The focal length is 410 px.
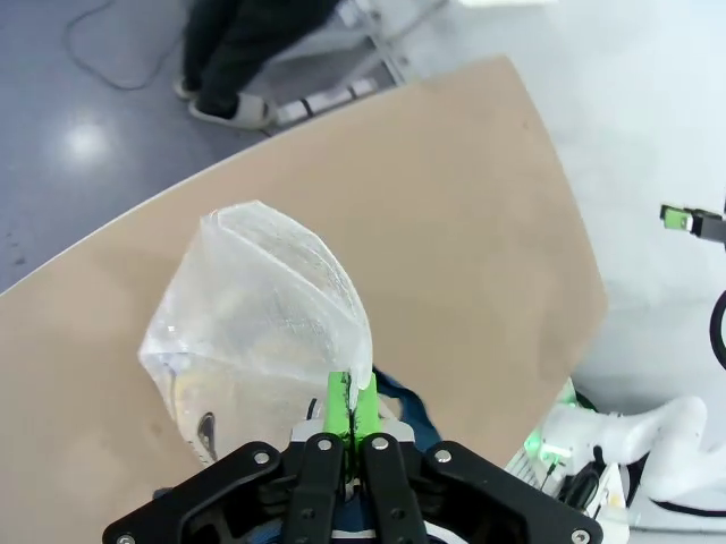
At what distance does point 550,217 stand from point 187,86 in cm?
119.9

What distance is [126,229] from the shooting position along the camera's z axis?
0.352 metres

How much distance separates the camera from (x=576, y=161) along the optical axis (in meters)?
1.233

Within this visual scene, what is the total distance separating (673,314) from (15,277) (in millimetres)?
2202

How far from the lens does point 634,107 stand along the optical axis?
0.975 meters

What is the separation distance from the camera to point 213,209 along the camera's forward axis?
1.313 ft

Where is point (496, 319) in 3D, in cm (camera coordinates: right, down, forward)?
(20.3, 6.3, 60.2)

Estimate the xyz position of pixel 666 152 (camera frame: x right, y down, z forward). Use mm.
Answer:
(914, -378, 959)

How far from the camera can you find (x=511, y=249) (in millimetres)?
631

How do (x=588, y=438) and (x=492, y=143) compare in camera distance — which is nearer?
(x=492, y=143)

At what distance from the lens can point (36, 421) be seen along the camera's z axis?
0.287m

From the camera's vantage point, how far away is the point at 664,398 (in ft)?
4.458

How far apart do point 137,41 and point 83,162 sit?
1.678 ft

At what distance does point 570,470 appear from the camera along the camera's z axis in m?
0.837

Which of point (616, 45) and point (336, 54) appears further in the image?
point (336, 54)

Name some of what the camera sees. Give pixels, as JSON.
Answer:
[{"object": "bag", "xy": [255, 323]}]

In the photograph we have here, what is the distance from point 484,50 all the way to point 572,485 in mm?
1453

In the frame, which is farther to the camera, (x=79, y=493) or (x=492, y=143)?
(x=492, y=143)
